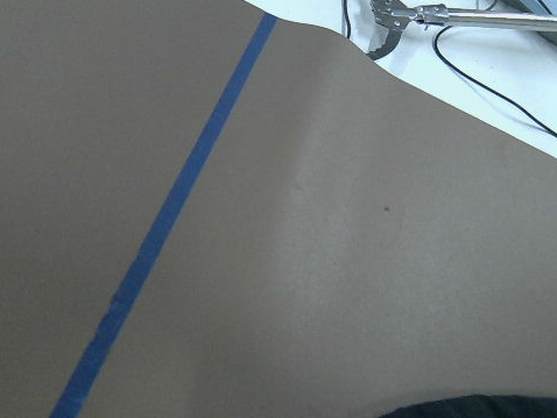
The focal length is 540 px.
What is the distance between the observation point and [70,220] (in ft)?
0.927

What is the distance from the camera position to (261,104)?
14.03 inches

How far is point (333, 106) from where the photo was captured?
0.375 m

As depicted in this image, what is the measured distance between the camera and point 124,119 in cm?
32.0

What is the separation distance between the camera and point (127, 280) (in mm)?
277

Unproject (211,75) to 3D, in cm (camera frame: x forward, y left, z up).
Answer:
(35.6, 4.3, 8.7)

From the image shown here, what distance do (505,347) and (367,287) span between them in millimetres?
95

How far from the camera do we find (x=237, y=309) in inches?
11.26

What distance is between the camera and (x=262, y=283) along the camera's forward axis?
297mm

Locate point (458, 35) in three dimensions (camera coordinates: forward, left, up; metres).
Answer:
(0.636, -0.213, 0.206)

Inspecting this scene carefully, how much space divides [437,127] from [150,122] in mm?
206

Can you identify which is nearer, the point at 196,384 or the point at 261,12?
the point at 196,384

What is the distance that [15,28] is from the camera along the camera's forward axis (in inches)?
12.92

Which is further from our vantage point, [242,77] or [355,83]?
[355,83]

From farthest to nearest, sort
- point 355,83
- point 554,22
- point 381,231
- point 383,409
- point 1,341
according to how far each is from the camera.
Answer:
point 554,22, point 355,83, point 381,231, point 383,409, point 1,341

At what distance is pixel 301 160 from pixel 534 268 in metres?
0.175

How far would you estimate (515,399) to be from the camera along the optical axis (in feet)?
1.008

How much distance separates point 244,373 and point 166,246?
0.256 feet

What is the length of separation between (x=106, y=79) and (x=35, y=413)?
190 mm

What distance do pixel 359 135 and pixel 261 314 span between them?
0.487 feet

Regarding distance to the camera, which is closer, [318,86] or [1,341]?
[1,341]

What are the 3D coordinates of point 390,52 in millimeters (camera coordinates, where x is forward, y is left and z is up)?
(586, -122, 170)

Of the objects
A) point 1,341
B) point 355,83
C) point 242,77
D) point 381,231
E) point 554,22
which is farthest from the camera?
point 554,22
